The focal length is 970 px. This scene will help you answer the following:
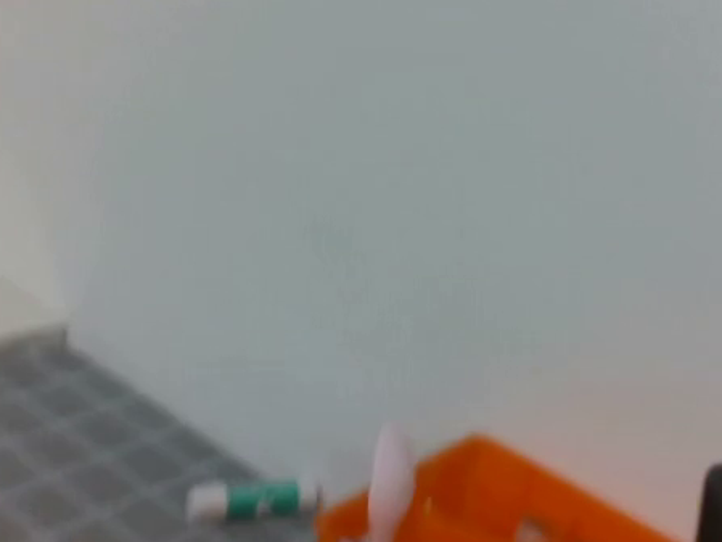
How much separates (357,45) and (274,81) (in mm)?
68

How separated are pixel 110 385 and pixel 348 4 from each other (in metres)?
0.337

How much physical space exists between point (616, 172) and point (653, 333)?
82 millimetres

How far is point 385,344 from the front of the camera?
0.591 metres

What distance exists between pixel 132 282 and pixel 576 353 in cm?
35.8

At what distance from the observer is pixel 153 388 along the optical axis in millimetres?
736

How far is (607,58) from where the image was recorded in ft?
1.543

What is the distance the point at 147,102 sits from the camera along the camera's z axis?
680 mm

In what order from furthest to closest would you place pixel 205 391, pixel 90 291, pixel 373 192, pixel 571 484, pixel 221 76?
pixel 90 291, pixel 205 391, pixel 221 76, pixel 373 192, pixel 571 484

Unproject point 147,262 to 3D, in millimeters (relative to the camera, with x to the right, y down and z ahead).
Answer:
(-155, -6, 714)

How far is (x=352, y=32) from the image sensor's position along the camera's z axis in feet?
1.843

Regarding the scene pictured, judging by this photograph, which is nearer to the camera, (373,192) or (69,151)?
(373,192)

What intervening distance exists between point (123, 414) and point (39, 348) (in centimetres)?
10.6

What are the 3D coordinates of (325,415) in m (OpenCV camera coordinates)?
(-0.023, 0.094, 0.634)

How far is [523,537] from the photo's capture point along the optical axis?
52.3 centimetres

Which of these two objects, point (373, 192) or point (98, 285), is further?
point (98, 285)

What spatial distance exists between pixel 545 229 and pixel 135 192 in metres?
0.327

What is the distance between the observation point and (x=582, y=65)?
0.479 m

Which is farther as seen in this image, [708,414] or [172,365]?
[172,365]

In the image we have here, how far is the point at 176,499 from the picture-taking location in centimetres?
61.4

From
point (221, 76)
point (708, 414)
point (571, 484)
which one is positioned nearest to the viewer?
point (708, 414)

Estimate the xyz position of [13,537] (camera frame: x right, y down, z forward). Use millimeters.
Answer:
(-195, 150, 556)

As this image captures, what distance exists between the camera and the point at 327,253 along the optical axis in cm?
60.5
